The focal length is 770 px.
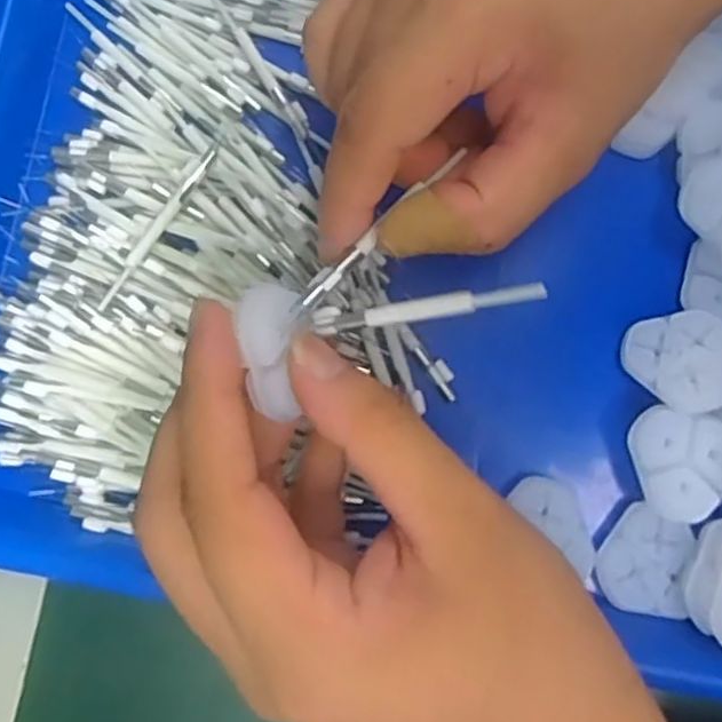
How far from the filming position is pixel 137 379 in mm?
277

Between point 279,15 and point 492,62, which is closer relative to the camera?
point 492,62

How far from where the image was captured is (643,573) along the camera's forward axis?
0.297 metres

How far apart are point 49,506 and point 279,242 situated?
0.124m

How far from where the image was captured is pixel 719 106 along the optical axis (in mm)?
282

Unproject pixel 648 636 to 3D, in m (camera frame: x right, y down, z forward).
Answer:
(0.094, 0.086, 0.289)

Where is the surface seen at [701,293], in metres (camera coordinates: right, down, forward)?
(0.126, -0.029, 0.298)

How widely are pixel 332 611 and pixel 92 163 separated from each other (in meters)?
0.191

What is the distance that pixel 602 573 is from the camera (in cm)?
29.8

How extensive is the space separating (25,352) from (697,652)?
249 millimetres

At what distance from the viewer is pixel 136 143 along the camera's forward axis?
28.6 cm

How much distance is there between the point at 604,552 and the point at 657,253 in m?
0.114

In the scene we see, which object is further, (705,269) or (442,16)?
(705,269)

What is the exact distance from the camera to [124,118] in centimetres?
28.7

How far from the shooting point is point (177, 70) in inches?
11.40

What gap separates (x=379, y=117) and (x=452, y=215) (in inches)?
1.40

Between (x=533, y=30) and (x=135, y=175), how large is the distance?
168mm

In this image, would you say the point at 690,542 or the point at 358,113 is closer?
the point at 358,113

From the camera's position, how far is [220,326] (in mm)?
199

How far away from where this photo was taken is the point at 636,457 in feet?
0.939

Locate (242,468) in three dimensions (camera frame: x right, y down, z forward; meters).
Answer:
(-0.029, 0.023, 0.188)
